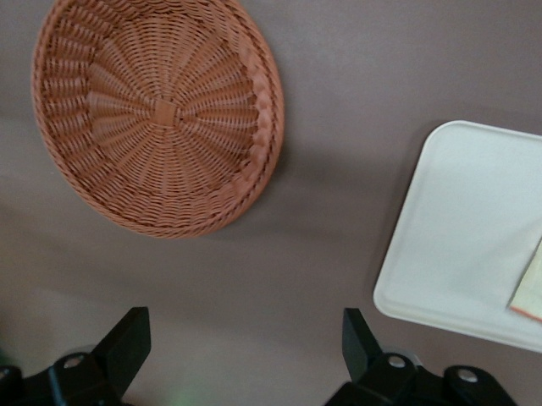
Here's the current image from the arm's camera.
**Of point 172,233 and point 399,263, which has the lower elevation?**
Point 399,263.

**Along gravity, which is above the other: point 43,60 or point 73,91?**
Point 43,60.

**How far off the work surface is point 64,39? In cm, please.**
4.1 cm.

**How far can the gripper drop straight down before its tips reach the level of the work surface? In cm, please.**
26.8 cm.

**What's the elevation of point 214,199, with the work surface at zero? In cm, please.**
2.4 cm.

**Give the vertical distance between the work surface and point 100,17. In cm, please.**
2.6 cm.

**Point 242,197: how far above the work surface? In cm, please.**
5.5 cm.

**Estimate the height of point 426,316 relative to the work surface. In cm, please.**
0.0 cm.

